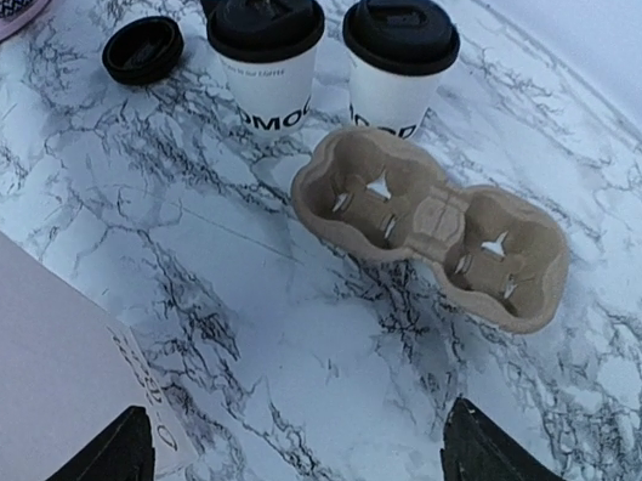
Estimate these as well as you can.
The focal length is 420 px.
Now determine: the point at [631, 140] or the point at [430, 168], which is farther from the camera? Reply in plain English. Of the point at [631, 140] and the point at [430, 168], the more remote from the camera is the point at [631, 140].
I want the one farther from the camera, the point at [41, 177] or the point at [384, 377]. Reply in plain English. Of the point at [41, 177] and the point at [384, 377], the one farther from the camera is the point at [41, 177].
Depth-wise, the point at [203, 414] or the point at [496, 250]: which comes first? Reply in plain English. Between the point at [496, 250] and the point at [203, 414], the nearer to the camera turns out to be the point at [203, 414].
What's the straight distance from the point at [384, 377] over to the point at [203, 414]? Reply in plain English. The segment joining the point at [384, 377] and the point at [203, 414] has a length of 13 centimeters.
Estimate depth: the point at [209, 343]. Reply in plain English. The range from the camera to the point at [209, 343] is 29 centimeters.
